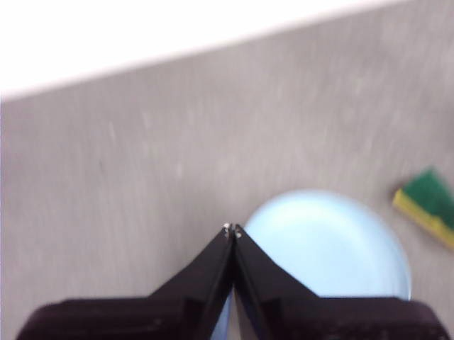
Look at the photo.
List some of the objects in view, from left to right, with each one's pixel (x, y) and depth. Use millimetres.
1. light blue plate: [331, 244], 432 mm
2. green yellow sponge: [426, 199], 449 mm

